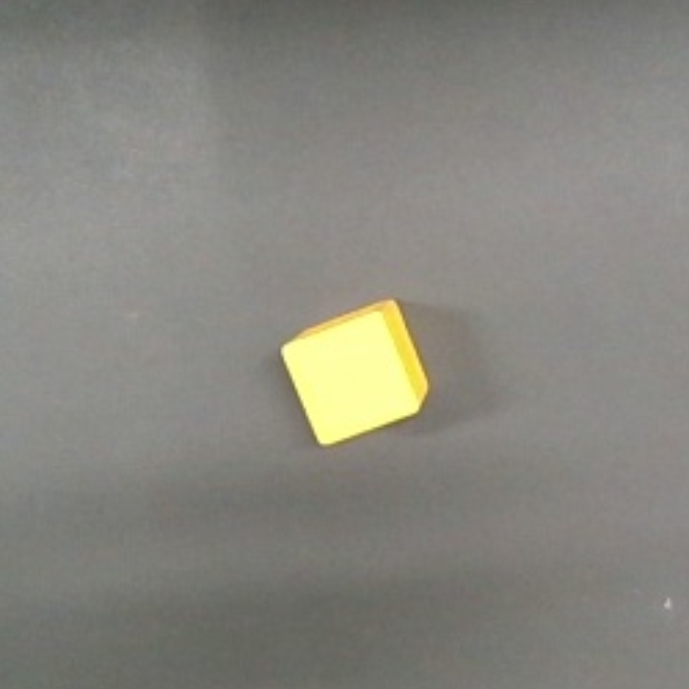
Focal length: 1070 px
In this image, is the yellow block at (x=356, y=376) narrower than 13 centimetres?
Yes.
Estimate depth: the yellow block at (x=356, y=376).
I'd say 19.3 inches.
